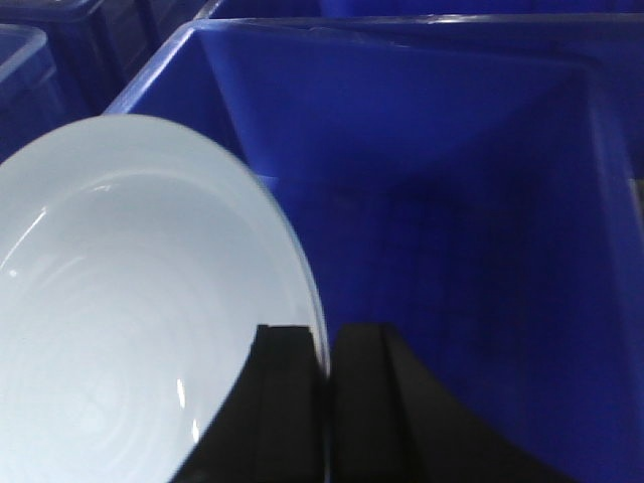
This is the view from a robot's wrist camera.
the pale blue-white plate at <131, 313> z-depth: 156 mm
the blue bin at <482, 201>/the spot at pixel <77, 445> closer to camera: The spot at pixel <77, 445>
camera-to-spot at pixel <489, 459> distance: 68 mm
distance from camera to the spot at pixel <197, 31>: 460 mm
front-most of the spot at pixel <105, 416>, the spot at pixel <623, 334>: The spot at pixel <105, 416>
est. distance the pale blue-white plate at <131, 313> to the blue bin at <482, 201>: 420 mm
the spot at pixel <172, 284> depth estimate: 154 mm
